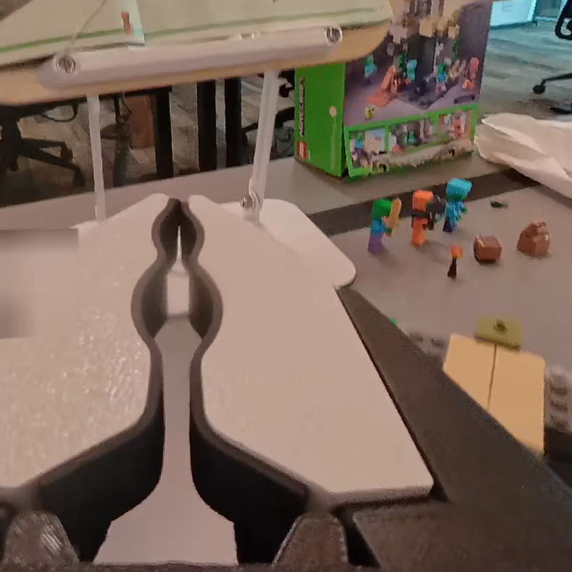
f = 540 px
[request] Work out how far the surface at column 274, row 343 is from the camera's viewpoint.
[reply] 8.6 centimetres
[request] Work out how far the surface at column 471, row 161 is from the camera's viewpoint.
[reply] 66.1 centimetres
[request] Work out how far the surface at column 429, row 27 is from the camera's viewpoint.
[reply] 57.3 centimetres
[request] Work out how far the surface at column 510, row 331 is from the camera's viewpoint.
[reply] 23.6 centimetres
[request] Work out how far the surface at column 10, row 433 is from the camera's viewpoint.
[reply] 6.5 centimetres
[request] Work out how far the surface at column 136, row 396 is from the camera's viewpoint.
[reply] 7.3 centimetres
